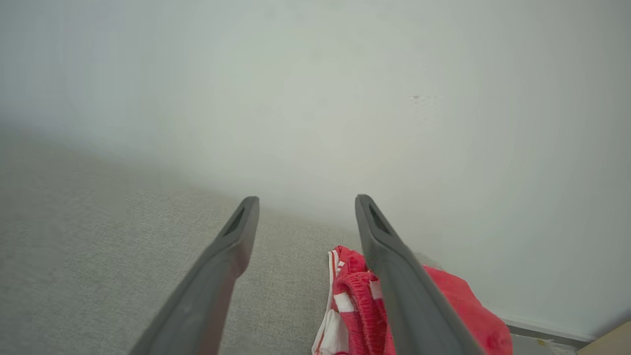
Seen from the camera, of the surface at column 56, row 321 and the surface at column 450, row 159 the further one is the surface at column 450, row 159.
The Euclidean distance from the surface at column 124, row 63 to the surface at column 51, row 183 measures 264 millimeters.
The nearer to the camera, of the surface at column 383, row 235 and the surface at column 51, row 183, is the surface at column 383, row 235.
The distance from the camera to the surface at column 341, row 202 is 526 millimeters.
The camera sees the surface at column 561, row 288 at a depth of 593 millimeters.
